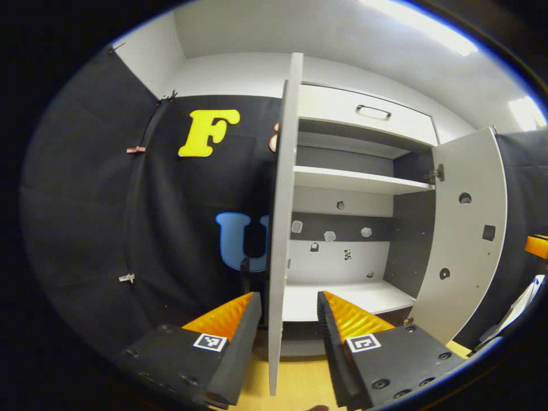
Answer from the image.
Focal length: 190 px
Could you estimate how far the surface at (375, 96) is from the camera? 43.4 cm
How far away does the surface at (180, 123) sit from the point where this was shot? 80.8 cm
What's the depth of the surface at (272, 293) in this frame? 16.6 cm
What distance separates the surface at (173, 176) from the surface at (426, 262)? 112.8 cm
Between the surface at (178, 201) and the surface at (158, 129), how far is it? 49.4 cm
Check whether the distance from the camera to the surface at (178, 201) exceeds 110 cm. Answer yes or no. No
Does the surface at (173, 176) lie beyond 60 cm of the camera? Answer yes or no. Yes
